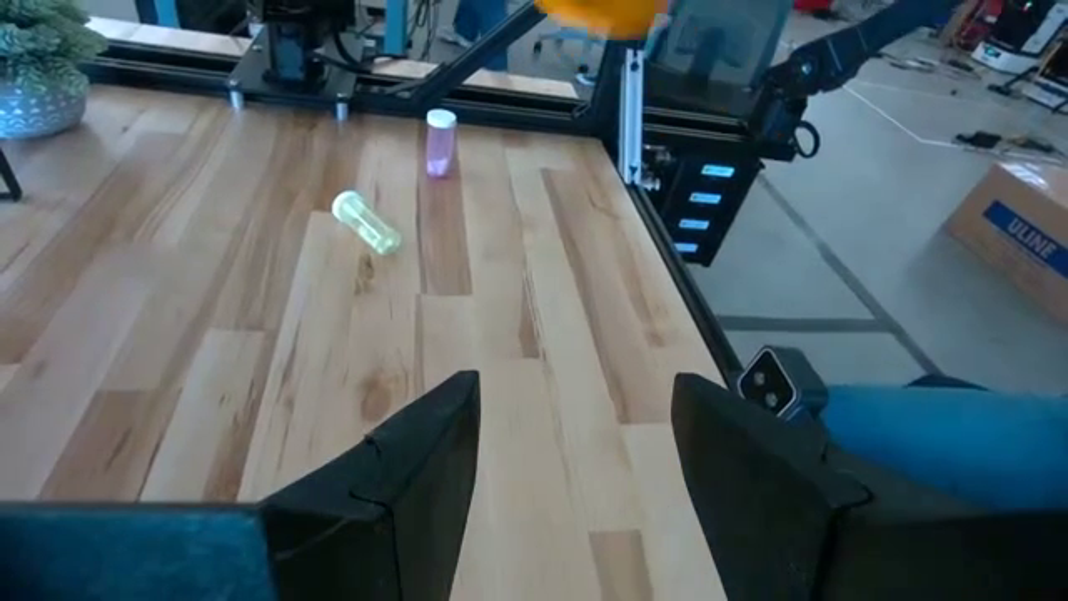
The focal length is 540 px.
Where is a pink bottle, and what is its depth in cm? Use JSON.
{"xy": [441, 141], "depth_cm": 51.6}
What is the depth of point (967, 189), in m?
2.969
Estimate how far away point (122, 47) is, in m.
0.584
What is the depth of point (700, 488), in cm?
9.3
